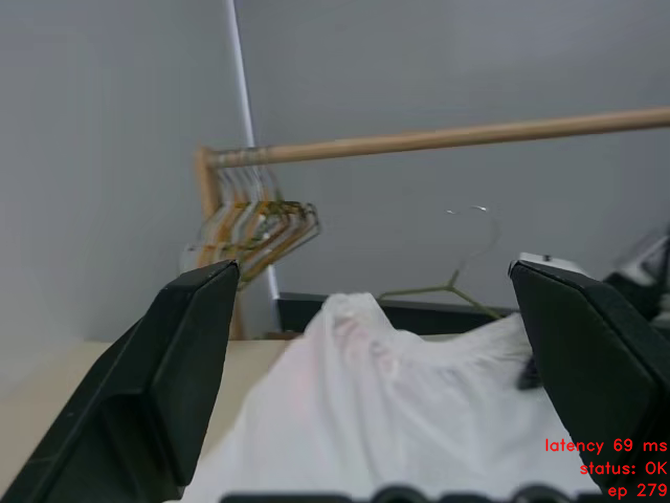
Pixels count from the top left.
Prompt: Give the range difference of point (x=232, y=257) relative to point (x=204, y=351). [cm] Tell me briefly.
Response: Roughly 48.4 cm.

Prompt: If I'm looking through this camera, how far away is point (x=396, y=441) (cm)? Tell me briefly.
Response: It's roughly 40.2 cm from the lens.

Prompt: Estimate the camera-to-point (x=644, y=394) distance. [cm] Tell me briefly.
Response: Looks like 6.2 cm.

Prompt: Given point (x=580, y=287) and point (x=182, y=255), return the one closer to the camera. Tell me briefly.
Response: Point (x=580, y=287) sits closer.

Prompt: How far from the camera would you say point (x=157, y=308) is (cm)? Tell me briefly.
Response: Roughly 7.3 cm from the viewpoint.

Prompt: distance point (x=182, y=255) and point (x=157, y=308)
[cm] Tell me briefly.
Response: Somewhere around 54.0 cm.

